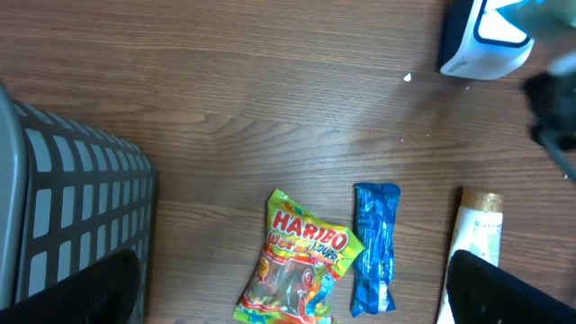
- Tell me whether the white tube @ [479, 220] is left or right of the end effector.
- Right.
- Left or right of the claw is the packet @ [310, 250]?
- Right.
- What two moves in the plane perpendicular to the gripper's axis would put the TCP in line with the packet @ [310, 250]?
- 28 millimetres right; 193 millimetres down.
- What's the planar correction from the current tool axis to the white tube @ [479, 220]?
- 248 millimetres right; 161 millimetres down.
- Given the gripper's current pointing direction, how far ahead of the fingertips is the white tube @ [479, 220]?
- 237 millimetres.
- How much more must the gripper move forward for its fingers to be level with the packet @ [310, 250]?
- 216 millimetres.
